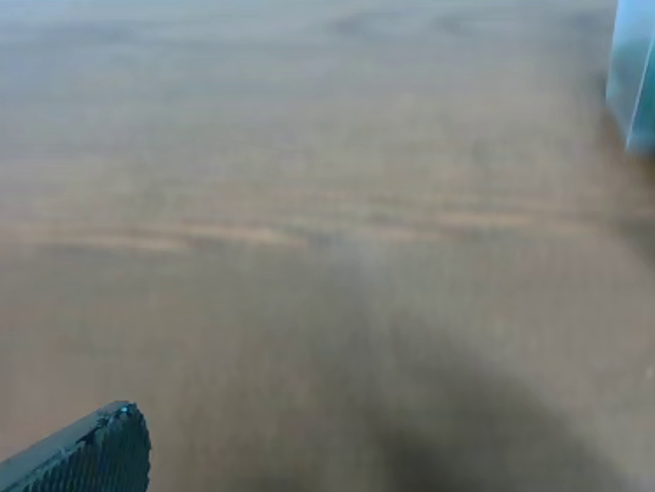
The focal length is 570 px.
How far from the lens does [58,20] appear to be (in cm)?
52.6

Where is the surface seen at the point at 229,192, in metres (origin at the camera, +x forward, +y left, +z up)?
(0.335, 0.054, 0.031)

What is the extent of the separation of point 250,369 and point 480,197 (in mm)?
153

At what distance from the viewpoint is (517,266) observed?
272 mm

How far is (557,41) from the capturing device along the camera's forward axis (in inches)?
16.81

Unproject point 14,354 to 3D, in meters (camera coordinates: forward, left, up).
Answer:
(0.271, 0.135, -0.047)

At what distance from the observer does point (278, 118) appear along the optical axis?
0.38 metres

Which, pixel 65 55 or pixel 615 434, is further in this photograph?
pixel 65 55

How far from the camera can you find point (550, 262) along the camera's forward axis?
27.1 cm

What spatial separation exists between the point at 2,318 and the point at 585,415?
0.26 meters

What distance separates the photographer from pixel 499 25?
0.45 metres

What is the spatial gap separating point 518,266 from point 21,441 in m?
0.22

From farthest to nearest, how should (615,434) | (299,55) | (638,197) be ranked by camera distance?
1. (299,55)
2. (638,197)
3. (615,434)

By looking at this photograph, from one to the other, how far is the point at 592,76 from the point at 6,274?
384mm

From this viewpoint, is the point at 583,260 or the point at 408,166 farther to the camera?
the point at 408,166

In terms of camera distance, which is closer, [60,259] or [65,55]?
[60,259]

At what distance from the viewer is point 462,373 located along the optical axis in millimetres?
235

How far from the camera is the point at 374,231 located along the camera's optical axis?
300mm

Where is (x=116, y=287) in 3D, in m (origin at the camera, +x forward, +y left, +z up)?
(0.292, 0.100, -0.020)

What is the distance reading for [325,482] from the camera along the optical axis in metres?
0.21

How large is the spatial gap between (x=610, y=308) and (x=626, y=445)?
6.6 cm

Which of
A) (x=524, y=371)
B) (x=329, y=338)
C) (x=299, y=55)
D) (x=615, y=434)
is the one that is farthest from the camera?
(x=299, y=55)

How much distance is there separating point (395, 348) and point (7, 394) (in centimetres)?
16.2
